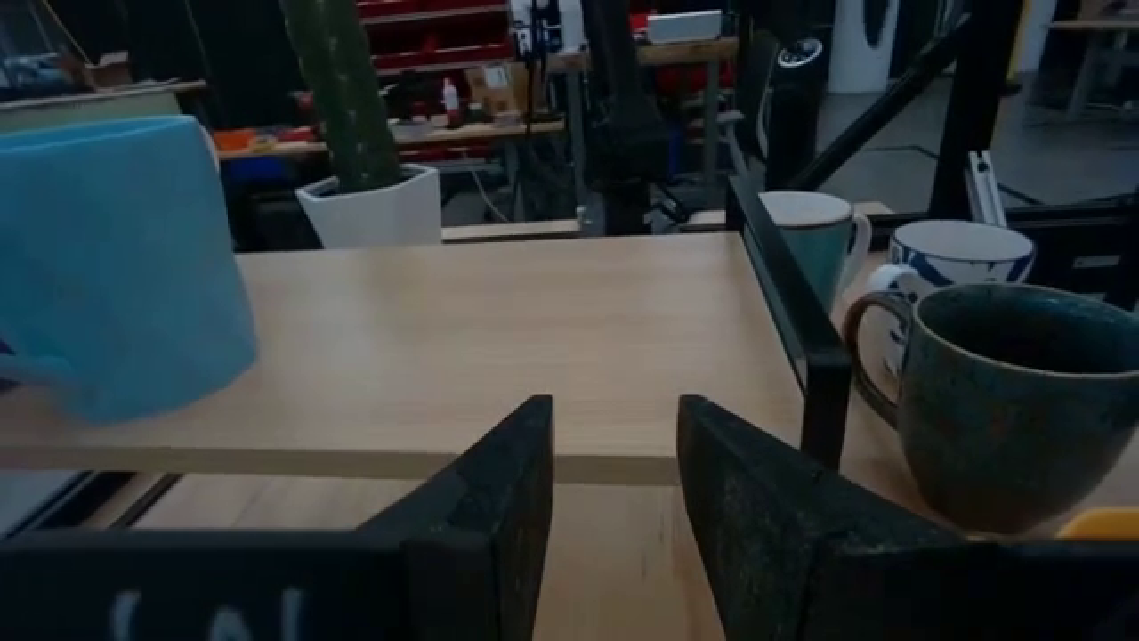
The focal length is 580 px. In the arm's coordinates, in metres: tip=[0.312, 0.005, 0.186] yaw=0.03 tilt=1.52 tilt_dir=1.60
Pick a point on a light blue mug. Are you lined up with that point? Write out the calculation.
Light blue mug: at (125, 301)
Spot straight below the gripper: (634, 599)
Gap right in the picture ≈ -0.159 m
Gap up in the picture ≈ 0.083 m
Picture right, in the arm's axes = (cos(yaw), sin(yaw)) = (cos(0.03), sin(0.03)) = (1.000, 0.030)
Picture up, in the arm's axes = (-sin(yaw), cos(yaw)) = (-0.030, 1.000)
Move = gap right · picture right + gap up · picture up = -0.159 · (1.000, 0.030) + 0.083 · (-0.030, 1.000) = (-0.161, 0.078) m
New position = tip + move = (0.312, 0.005) + (-0.161, 0.078) = (0.151, 0.083) m
Distance to move = √((-0.161)² + 0.078²) = 0.179 m
Lined up (within 0.02 m)? 0.179 ≥ 0.02, so no
